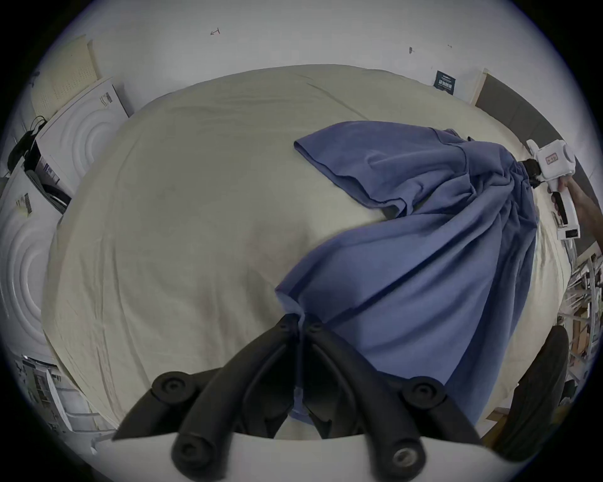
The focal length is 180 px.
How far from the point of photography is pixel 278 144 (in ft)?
0.614

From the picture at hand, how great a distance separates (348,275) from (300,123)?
0.208m

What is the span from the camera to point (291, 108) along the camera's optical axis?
0.777 feet

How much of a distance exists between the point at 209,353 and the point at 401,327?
0.472 feet

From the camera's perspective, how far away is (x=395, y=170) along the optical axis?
0.513ft

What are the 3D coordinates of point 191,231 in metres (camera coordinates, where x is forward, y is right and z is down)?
(0.141, -0.099, -0.009)

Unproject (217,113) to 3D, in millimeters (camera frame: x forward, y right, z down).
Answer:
(251, -157, -239)

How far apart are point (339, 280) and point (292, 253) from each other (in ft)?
0.128

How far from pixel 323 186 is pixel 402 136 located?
0.462 ft

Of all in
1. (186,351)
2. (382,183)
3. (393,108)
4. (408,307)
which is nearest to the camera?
(186,351)

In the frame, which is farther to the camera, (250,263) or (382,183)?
(382,183)

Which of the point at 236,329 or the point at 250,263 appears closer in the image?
the point at 236,329

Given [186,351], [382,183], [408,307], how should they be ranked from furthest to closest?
[382,183] > [408,307] > [186,351]

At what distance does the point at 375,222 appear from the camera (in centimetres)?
14.0

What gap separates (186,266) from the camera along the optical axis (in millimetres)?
126

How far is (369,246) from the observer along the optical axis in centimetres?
12.8

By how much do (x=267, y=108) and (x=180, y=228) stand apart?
0.243m

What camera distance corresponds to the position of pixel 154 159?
0.204 meters

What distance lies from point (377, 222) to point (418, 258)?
0.149ft

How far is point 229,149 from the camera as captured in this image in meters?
0.189

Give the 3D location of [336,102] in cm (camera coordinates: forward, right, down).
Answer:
(24.9, 6.2, -24.6)

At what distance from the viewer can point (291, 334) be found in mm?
85
